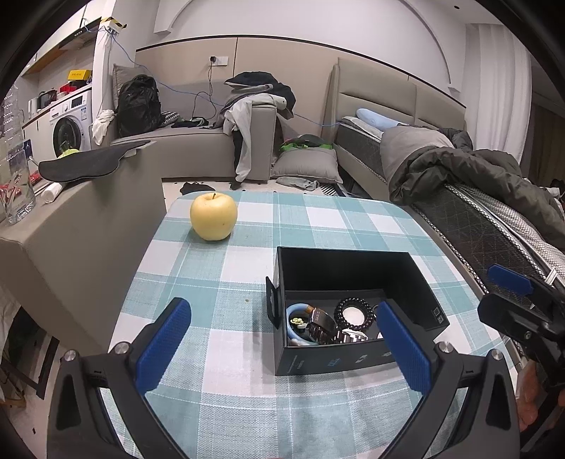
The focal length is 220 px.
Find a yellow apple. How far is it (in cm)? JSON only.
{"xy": [212, 211], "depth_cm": 29.7}
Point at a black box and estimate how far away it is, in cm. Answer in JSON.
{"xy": [318, 278], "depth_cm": 26.5}
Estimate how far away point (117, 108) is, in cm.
96.2
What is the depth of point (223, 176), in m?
1.308
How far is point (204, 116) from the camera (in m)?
1.459
